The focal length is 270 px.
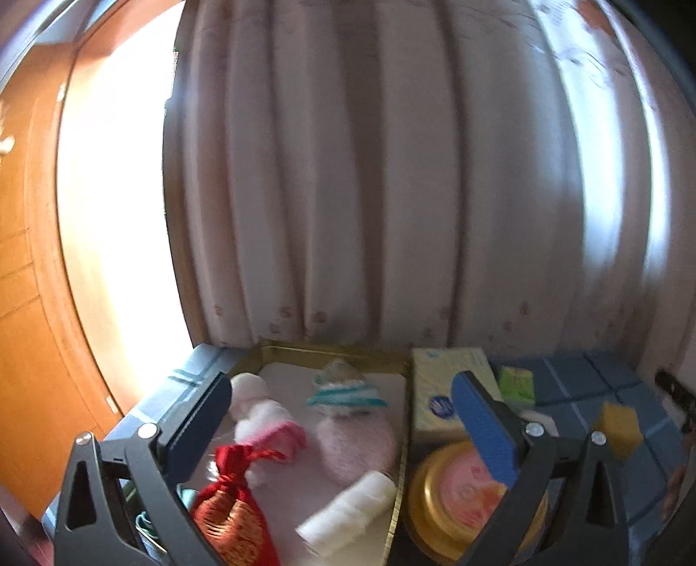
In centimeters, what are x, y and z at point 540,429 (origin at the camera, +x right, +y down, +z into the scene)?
(6.1, 4.0, 5.7)

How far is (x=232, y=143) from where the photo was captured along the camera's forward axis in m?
0.254

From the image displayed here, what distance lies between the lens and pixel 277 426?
19.5 centimetres

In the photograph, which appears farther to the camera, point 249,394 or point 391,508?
point 249,394

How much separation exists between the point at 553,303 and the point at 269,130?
1.468ft

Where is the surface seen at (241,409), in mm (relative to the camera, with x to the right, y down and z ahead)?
(-94, 107, 226)

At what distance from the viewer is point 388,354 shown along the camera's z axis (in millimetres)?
309

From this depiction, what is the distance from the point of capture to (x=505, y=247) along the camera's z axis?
0.283m

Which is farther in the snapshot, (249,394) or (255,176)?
(255,176)

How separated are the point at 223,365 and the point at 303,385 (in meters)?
0.137

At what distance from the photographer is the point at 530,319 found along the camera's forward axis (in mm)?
316

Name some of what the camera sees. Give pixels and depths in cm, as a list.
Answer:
- red pouch (233, 510): 12.7 cm

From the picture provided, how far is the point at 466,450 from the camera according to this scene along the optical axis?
0.163m

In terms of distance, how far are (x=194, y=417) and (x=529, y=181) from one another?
0.369 meters

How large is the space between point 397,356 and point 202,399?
0.256 metres

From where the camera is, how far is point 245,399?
9.10 inches

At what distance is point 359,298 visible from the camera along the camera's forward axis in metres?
0.342

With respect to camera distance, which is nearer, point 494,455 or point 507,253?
point 494,455
